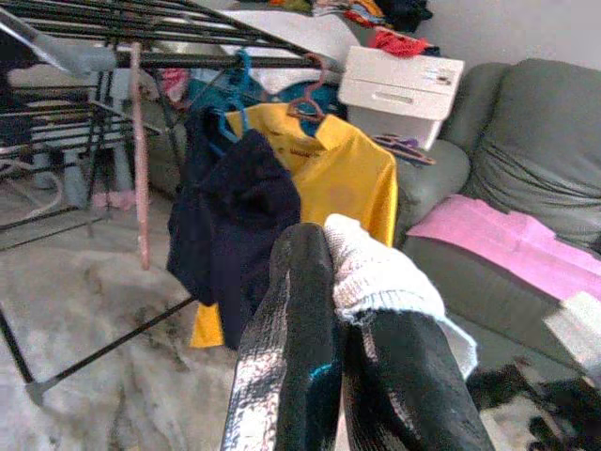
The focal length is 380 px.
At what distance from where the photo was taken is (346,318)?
65mm

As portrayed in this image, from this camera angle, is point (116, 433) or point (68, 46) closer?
point (68, 46)

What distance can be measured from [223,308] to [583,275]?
871 mm

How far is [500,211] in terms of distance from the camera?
3.800 feet

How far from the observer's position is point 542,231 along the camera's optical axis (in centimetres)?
109.7

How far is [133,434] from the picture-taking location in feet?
2.860

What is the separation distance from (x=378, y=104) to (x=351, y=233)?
1.095m

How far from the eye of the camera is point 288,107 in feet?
2.654

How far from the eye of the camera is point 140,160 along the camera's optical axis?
503mm

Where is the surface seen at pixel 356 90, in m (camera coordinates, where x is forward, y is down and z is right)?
(1.119, -0.397, 0.154)

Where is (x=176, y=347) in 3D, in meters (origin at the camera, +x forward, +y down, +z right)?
(1.096, 0.352, -0.370)

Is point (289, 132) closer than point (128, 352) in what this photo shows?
Yes

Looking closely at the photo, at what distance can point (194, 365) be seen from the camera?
105.2 centimetres

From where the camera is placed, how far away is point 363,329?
6.2cm

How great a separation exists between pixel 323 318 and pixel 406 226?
0.986m

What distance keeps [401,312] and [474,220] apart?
1106 mm

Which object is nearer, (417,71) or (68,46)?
(68,46)

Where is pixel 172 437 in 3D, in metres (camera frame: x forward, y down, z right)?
(0.882, 0.493, -0.307)

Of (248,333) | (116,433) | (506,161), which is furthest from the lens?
(506,161)

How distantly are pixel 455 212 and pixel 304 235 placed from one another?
3.592ft

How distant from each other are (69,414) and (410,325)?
1086 mm

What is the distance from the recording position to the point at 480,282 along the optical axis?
91.8 centimetres

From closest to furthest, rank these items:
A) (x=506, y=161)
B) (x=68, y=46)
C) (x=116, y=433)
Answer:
(x=68, y=46), (x=116, y=433), (x=506, y=161)
